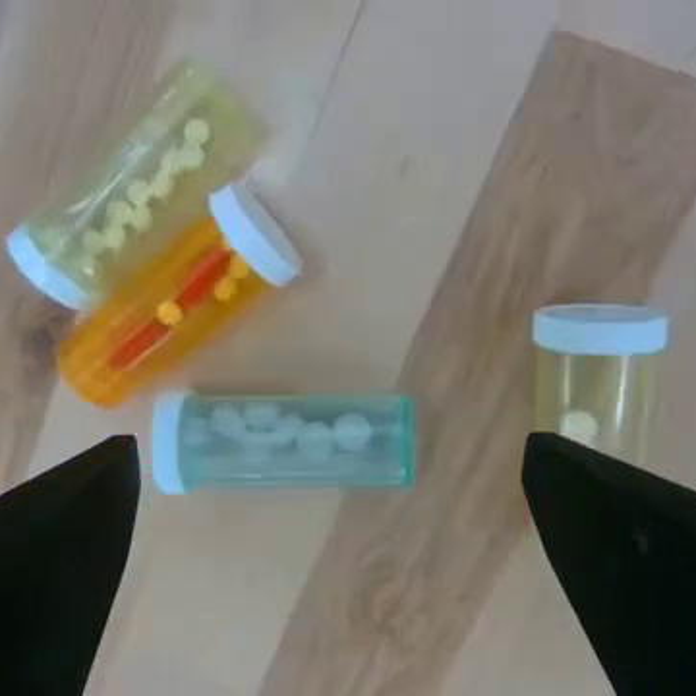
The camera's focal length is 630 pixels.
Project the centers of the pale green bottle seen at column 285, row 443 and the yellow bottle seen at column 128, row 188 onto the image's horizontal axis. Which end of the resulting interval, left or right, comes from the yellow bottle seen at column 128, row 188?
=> Left.
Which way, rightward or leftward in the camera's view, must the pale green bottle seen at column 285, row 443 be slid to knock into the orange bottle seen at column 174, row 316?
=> Leftward.
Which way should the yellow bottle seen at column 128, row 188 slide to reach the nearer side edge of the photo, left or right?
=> Left.
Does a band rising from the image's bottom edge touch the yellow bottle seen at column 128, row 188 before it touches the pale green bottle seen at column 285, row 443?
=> No.
